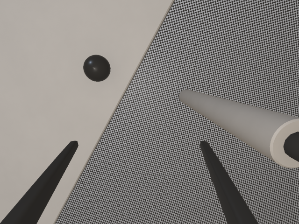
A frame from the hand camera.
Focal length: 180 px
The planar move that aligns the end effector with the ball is 6.8 centimeters to the left and 2.5 centimeters up.
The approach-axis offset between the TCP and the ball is 13.9 centimeters.
